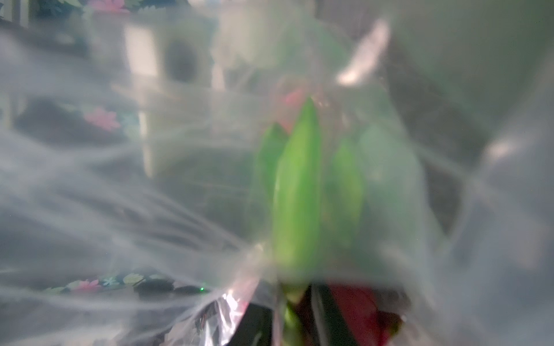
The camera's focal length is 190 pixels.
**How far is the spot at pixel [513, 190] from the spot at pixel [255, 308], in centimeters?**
14.1 cm

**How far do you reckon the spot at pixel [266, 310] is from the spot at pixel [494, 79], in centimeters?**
16.8 cm

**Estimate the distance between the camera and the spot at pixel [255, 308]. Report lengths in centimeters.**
6.9 cm

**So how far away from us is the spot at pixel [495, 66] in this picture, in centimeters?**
11.4 cm

